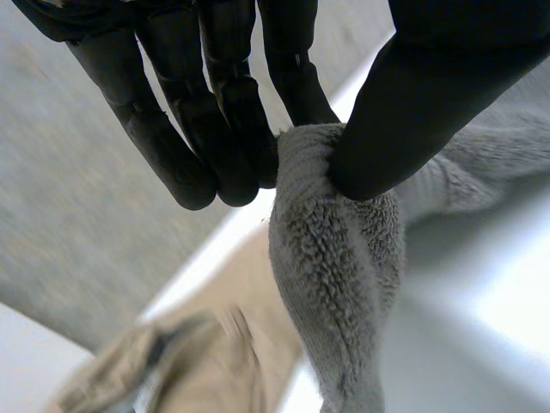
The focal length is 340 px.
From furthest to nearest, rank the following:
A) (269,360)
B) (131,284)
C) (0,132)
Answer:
(131,284) → (0,132) → (269,360)

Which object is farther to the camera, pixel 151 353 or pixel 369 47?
pixel 369 47

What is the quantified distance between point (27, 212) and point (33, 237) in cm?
4.2

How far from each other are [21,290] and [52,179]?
19.1 centimetres

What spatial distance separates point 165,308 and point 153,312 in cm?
3.5

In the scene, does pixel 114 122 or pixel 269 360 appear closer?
pixel 269 360

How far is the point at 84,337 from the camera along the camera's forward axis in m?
0.599

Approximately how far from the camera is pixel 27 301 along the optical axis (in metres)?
0.555

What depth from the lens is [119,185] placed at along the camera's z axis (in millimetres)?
577

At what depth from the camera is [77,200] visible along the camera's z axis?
0.556m

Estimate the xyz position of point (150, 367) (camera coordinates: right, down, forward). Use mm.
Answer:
(-117, 148, 313)

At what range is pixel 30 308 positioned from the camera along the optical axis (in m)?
0.558

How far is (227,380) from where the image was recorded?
27.6 centimetres

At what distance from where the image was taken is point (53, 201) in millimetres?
543

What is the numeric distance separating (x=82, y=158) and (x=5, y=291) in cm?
24.7

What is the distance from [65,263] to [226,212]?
28.8 centimetres

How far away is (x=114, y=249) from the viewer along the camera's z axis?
59.2cm

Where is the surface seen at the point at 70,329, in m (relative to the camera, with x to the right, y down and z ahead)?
(-0.361, 0.210, 0.587)

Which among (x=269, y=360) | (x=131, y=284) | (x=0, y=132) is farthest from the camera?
(x=131, y=284)

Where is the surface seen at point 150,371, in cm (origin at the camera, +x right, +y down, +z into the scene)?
(-11.6, 15.0, 31.0)

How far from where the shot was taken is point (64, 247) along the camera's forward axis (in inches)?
22.09

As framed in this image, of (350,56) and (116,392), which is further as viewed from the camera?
(350,56)

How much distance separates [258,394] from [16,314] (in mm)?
507
